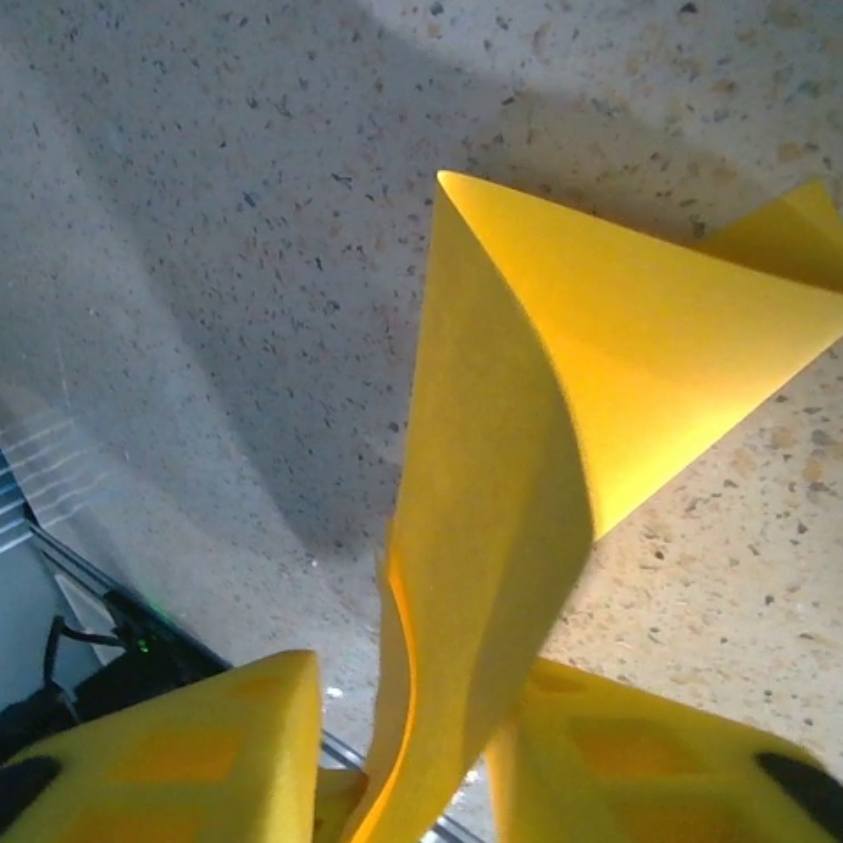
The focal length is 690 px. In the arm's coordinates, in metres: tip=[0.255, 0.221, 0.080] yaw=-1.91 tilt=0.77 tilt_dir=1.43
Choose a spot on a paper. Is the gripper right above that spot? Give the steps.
Paper: at (592, 350)
Where the gripper would land: (620, 479)
Offset right in the picture: about -0.008 m
Offset up in the picture: about 0.026 m
Picture right, in the arm's axes = (cos(yaw), sin(yaw)) = (cos(-1.91), sin(-1.91)) = (-0.333, -0.943)
Picture up, in the arm's axes = (-sin(yaw), cos(yaw)) = (0.943, -0.333)
Move = offset right * picture right + offset up * picture up = -0.008 * (-0.333, -0.943) + 0.026 * (0.943, -0.333) = (0.027, -0.001) m
Goal = tip + move = (0.255, 0.221) + (0.027, -0.001) = (0.282, 0.220) m
Distance to move = sqrt(0.027^2 + (-0.001)^2) = 0.027 m
Lined up (within 0.02 m)? 0.027 >= 0.02, so no
